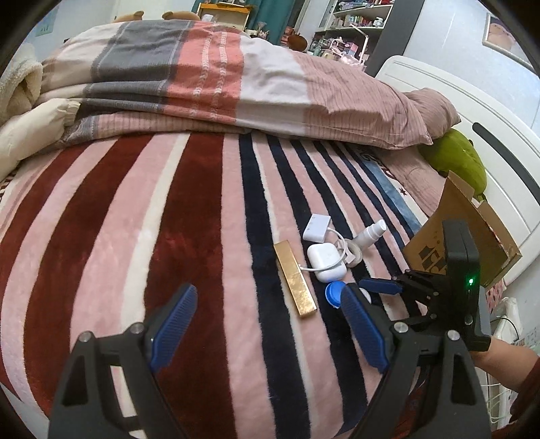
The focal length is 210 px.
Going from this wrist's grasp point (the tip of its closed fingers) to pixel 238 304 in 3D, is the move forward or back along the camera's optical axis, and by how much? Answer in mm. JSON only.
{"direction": "forward", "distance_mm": 55}

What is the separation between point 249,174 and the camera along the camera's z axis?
0.34m

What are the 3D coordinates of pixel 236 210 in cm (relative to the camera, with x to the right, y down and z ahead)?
(-4.3, -2.3, 27.0)

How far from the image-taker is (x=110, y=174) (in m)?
0.24

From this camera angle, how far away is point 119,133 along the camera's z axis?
0.30m

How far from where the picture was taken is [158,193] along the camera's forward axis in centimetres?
24.6

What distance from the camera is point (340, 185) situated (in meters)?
0.41

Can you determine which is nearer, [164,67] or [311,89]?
[164,67]

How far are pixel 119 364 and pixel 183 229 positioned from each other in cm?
18.2

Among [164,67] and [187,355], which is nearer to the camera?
[187,355]

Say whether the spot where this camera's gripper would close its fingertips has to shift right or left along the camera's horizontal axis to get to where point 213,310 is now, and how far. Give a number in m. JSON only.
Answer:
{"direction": "left", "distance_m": 0.051}

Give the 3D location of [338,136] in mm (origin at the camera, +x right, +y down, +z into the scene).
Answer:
(181, -240, 483)

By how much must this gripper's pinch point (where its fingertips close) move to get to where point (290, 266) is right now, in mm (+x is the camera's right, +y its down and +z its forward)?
(23, 6, 90)

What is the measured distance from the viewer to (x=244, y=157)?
0.38 m

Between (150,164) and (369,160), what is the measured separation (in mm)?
608

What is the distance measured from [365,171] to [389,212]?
169mm

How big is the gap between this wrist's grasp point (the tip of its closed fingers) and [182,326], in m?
0.06

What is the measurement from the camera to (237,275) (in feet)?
0.68

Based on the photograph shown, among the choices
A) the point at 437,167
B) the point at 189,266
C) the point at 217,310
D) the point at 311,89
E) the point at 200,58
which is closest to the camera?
the point at 217,310

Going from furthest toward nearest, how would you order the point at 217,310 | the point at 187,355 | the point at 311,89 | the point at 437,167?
the point at 437,167 > the point at 311,89 > the point at 217,310 > the point at 187,355

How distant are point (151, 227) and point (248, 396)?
0.20m

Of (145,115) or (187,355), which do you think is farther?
(145,115)

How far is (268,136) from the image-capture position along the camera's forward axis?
47.8 cm

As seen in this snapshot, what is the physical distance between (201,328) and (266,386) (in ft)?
0.25

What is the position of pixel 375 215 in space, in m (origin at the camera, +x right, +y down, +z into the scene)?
(0.212, -0.026, 0.373)

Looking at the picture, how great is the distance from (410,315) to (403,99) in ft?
2.07

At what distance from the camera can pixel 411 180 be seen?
0.51m
